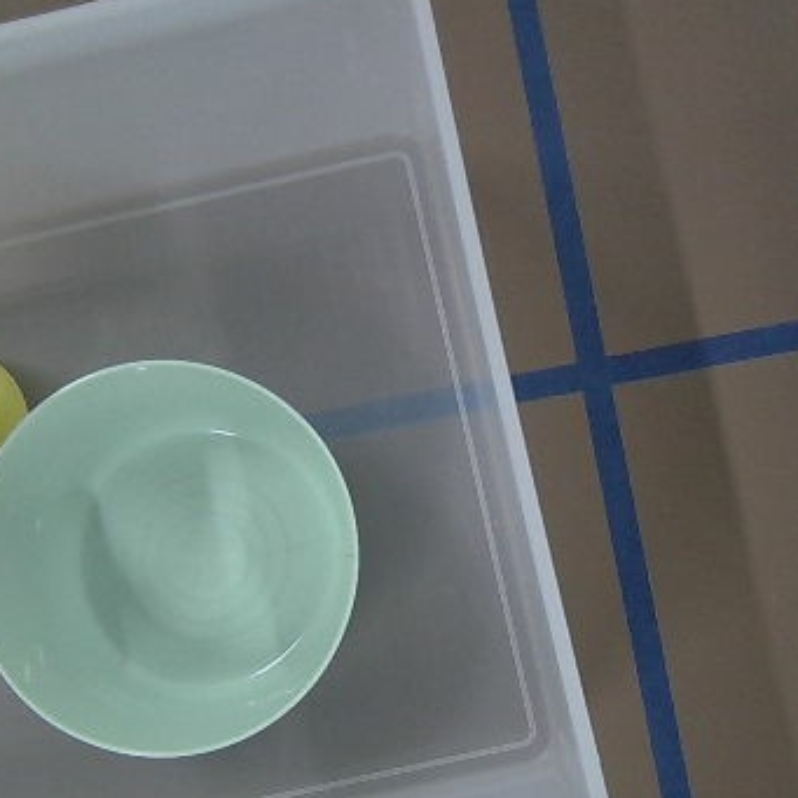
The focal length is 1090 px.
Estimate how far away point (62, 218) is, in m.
0.378
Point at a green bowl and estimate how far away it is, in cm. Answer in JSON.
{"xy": [160, 553], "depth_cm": 37.1}
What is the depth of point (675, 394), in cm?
36.9
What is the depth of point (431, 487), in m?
0.371
